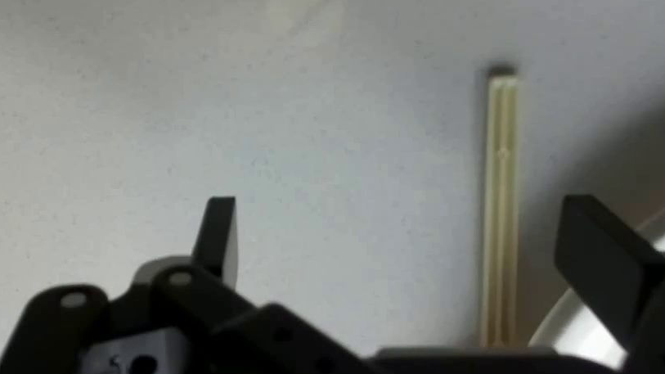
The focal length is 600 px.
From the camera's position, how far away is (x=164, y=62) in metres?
0.171

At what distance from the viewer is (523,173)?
7.03 inches

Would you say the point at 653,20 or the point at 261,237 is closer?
the point at 653,20

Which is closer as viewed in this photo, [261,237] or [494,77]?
[494,77]

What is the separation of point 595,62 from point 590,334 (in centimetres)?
7.4

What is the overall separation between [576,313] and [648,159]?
0.047 metres

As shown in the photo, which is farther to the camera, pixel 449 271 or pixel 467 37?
pixel 449 271

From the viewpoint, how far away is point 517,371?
97mm

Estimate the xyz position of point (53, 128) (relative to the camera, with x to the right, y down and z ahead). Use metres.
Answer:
(-0.087, -0.018, 0.180)

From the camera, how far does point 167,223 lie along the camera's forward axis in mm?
190

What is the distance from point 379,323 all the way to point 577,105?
0.091 meters

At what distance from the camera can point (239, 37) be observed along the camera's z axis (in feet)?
0.547

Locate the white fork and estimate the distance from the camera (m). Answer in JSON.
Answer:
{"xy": [501, 192], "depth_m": 0.181}

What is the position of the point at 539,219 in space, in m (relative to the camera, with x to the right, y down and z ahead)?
(0.061, 0.009, 0.184)

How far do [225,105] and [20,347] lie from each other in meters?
0.097

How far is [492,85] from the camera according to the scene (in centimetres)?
16.9

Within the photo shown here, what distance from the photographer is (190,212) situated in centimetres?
18.9

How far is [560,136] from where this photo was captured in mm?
174
